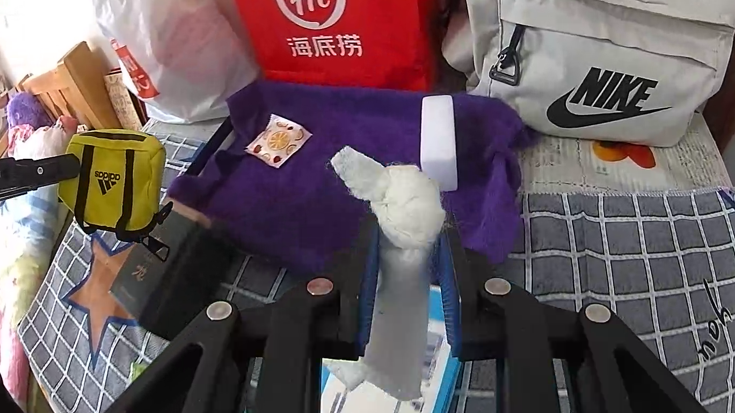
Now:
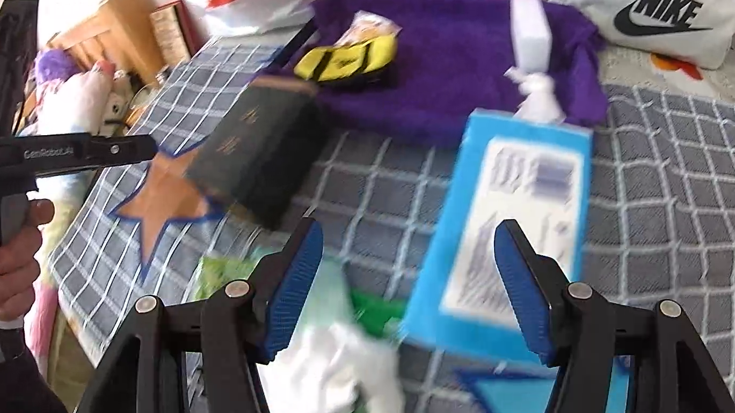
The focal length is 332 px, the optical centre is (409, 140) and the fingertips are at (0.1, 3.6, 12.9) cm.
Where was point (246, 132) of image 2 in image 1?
[152, 261]
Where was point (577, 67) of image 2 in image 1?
[491, 183]
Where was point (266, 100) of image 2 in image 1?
[169, 228]
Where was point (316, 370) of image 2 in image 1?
out of view
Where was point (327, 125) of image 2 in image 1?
[231, 246]
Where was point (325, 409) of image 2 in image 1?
out of view
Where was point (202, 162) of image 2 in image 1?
[120, 285]
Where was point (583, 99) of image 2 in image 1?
[490, 225]
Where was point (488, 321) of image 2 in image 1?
out of view
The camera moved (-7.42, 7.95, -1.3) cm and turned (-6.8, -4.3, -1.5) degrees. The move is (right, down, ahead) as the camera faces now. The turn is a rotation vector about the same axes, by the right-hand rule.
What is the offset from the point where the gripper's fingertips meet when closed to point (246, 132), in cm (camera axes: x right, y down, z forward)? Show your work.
In image 1: (152, 261)
Lens distortion: too large to triangulate
Depth by eye ≈ 24.8 cm
Right of the camera ≈ -13.3 cm
Down from the camera ≈ -0.6 cm
From the fingertips = (right, down, depth) − fingertips = (-13.3, -0.6, 24.8) − (0.1, 3.6, 12.9) = (-13.4, -4.2, 11.9) cm
Would closing now pinch that exact spot? no
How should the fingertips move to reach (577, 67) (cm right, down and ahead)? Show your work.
In image 1: (491, 183)
Lens distortion: too large to triangulate
Depth by eye ≈ 29.2 cm
Right of the camera ≈ 16.6 cm
Down from the camera ≈ -7.1 cm
From the fingertips = (right, down, depth) − fingertips = (16.6, -7.1, 29.2) − (0.1, 3.6, 12.9) = (16.5, -10.7, 16.3) cm
Would closing now pinch that exact spot? no
